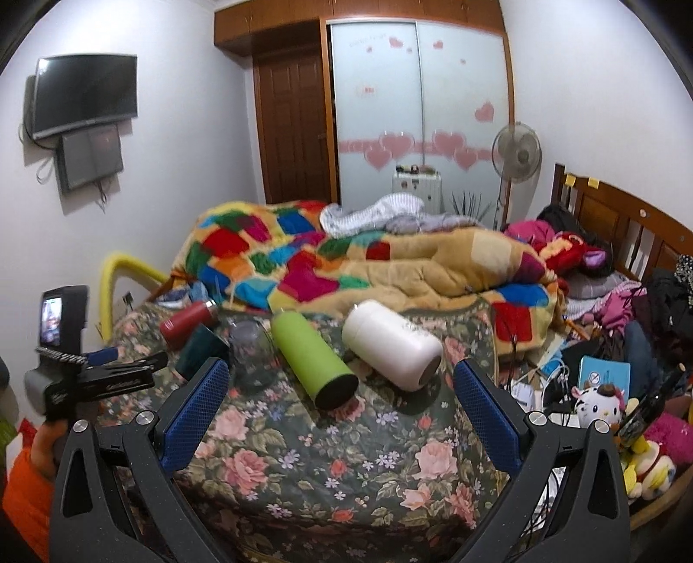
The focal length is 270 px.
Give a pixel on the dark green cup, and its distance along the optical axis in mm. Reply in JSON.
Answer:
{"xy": [199, 351], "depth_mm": 354}

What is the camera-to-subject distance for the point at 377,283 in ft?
2.42

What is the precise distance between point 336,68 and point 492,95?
1.26 meters

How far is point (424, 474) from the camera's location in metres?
0.24

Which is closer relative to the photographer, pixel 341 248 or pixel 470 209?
pixel 341 248

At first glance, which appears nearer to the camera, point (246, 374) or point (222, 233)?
point (246, 374)

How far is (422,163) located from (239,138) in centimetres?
178.7

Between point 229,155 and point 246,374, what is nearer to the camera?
point 246,374

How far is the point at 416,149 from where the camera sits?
184.5cm

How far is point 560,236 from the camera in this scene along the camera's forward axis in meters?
0.77

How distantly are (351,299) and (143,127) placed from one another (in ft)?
5.37

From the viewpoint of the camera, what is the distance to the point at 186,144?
1.54m

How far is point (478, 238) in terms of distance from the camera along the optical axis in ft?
2.16

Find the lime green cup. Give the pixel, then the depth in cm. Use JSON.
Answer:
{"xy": [316, 360], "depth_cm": 32.9}

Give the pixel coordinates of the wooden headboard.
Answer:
(628, 225)

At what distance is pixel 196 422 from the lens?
8.1cm

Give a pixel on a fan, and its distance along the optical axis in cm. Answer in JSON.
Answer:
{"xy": [516, 156], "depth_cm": 127.3}

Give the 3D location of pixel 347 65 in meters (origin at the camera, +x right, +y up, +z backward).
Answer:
(0.071, 1.729, -1.565)

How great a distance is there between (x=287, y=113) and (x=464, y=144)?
5.773 ft

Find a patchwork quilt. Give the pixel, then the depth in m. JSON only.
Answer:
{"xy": [347, 264], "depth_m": 0.812}

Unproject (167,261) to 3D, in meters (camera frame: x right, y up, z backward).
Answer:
(-1.135, 0.167, -1.520)

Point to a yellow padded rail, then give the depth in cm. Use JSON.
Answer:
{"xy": [107, 295], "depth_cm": 97.6}

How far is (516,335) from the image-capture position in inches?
20.61
